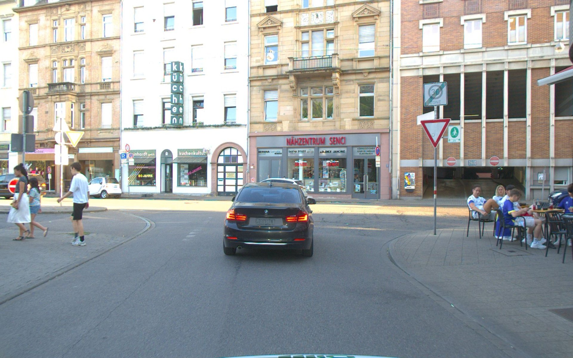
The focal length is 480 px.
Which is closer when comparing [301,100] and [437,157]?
[437,157]

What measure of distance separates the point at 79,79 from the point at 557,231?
41.6 metres

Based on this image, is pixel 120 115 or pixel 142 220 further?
pixel 120 115

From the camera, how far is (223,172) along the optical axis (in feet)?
123

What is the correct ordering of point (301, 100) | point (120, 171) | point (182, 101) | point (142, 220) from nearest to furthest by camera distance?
point (142, 220)
point (301, 100)
point (182, 101)
point (120, 171)

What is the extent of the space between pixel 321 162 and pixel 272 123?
5.10 m

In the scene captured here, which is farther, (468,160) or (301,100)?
(301,100)

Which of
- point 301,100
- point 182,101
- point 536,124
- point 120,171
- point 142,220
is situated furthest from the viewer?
point 120,171

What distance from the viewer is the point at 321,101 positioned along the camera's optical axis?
4069 centimetres

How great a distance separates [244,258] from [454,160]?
83.1 ft

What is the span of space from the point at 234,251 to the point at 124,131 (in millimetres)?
34027

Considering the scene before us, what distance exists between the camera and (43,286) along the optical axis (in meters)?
7.29

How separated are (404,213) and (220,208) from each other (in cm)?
904

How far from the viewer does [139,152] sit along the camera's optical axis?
3986 centimetres

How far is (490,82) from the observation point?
34714 millimetres

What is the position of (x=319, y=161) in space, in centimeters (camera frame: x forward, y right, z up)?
(3807, 221, 111)

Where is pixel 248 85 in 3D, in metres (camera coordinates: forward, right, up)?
(36.59, -3.22, 6.56)

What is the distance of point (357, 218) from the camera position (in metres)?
17.6

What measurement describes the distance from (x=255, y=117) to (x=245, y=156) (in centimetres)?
286

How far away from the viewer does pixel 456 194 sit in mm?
33812

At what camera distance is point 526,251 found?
9.67 metres

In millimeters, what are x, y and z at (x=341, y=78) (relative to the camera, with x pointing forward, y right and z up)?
(34186, 3594, 6645)

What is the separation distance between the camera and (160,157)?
3928 centimetres
